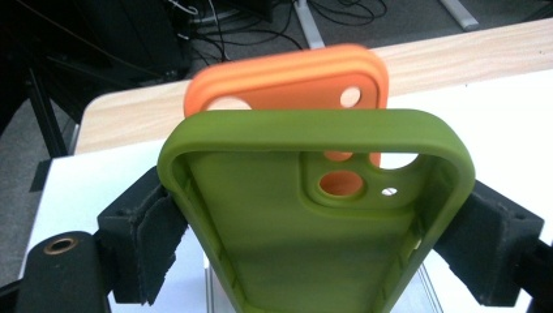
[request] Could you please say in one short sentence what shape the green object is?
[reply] It is a rectangle with rounded corners.
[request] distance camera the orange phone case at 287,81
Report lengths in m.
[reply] The orange phone case at 287,81 sits about 0.094 meters away.
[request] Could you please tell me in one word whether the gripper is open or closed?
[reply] Open
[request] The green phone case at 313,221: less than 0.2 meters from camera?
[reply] Yes
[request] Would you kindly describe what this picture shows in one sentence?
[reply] A green phone case is in front of an orange one, between two dark gripper jaws, above a table with a light wood edge and a white covering.
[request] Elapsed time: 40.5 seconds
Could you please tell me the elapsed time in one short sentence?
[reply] The elapsed time is 40.5 seconds.
